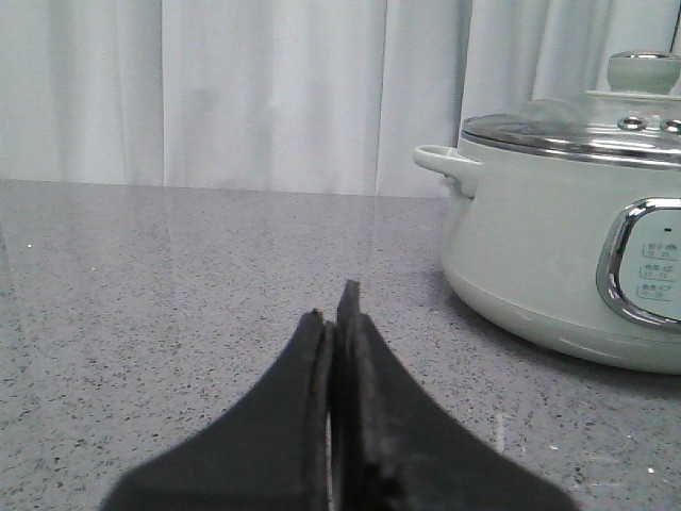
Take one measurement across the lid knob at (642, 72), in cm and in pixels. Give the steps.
Actual size ~ 2.7 cm
Opposite edges: (642, 92), (644, 52)
Apparent size = sqrt((644 - 642)**2 + (92 - 52)**2) = 40 px
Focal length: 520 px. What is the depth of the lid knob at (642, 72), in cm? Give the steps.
Distance from the camera = focal length * actual size / apparent size = 520 * 2.7 / 40 = 35.1 cm
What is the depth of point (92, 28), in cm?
71.4
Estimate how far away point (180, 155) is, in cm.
77.4
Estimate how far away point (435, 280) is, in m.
0.466
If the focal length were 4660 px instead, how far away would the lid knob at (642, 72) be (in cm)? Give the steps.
Distance from the camera = focal length * actual size / apparent size = 4660 * 2.7 / 40 = 314.6 cm
